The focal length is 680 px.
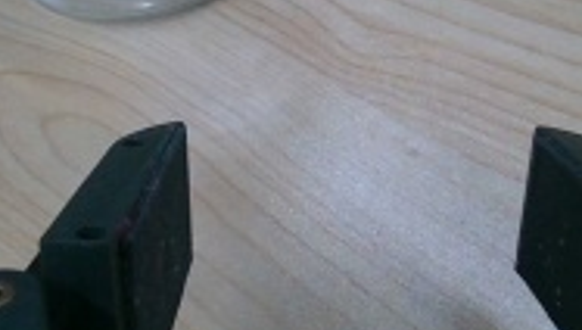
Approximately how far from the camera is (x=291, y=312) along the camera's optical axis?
0.122 metres

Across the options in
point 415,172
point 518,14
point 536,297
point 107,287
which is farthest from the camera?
point 518,14

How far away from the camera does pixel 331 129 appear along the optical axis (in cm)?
14.3

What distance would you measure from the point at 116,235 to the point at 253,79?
0.287 ft

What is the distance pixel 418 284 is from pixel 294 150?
3.8 centimetres

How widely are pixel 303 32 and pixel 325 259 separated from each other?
0.191 feet

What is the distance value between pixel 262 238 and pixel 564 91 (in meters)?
0.071

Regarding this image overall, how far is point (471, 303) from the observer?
12.0 centimetres

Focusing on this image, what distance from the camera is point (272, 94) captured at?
150 mm

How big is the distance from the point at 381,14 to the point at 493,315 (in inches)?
3.00

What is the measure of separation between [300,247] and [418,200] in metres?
0.025

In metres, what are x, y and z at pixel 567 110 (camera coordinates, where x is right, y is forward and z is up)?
(0.058, 0.140, 0.011)

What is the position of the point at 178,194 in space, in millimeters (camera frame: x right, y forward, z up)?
(-15, 94, -4)

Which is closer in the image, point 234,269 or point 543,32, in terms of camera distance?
point 234,269

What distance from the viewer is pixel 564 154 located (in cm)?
9.1

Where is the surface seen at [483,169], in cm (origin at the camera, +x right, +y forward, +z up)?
(3.9, 13.4, -0.1)

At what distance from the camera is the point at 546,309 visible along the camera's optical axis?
0.107 metres

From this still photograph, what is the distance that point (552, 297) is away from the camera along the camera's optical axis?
0.093m

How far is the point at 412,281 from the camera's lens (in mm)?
123

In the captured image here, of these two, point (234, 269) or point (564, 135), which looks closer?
point (564, 135)

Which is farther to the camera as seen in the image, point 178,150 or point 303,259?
point 303,259

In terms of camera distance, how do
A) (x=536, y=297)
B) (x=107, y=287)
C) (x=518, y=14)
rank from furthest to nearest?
(x=518, y=14) → (x=536, y=297) → (x=107, y=287)

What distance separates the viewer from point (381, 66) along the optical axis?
15.1 centimetres
